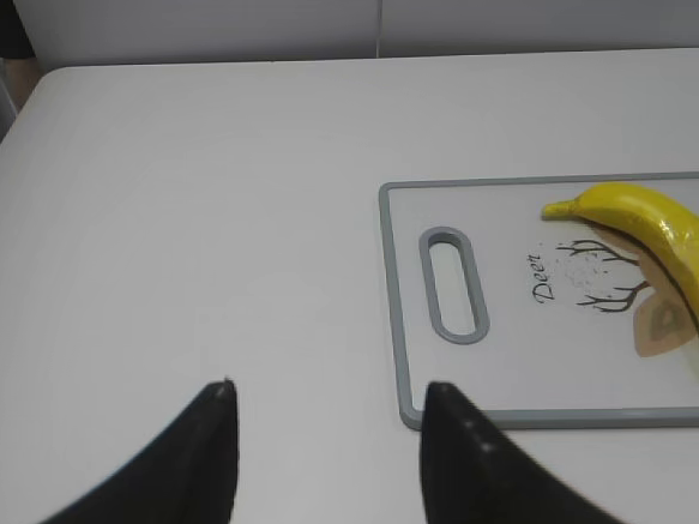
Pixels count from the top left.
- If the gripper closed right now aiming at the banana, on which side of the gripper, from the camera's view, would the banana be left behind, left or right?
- right
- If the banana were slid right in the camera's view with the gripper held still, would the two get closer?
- no
